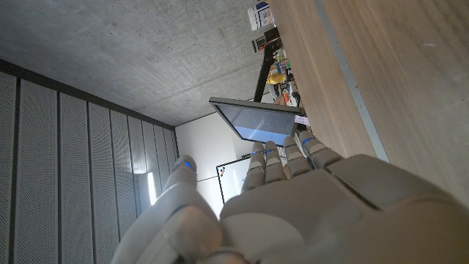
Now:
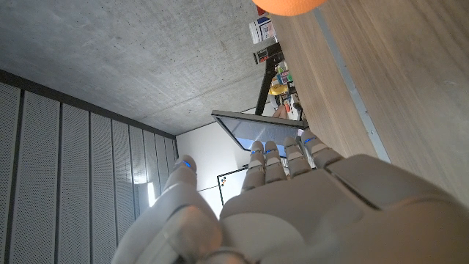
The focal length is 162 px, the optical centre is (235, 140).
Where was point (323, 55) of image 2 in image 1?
[317, 34]
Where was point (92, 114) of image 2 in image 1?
[90, 103]
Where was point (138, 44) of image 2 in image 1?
[134, 31]
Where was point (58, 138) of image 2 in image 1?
[57, 127]
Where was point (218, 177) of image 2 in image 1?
[217, 167]
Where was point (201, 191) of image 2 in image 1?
[201, 182]
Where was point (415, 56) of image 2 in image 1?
[399, 22]
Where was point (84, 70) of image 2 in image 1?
[80, 58]
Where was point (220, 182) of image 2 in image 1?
[219, 173]
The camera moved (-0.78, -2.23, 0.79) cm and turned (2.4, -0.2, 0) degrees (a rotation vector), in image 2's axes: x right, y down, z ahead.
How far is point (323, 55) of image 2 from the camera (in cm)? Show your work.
Match in image 1: (317, 34)
Lens distortion: small, but non-square pixels can throw off triangulation
Estimated depth ≈ 27.8 cm
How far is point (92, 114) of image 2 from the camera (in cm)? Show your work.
Match in image 1: (90, 103)
Lens distortion: small
Without the rotation = (90, 103) rotated by (-2.4, 0.2, 0) degrees = (92, 110)
Disparity in y = 110 - 114 = -4 px, too small to triangulate
Estimated depth ≈ 145.0 cm
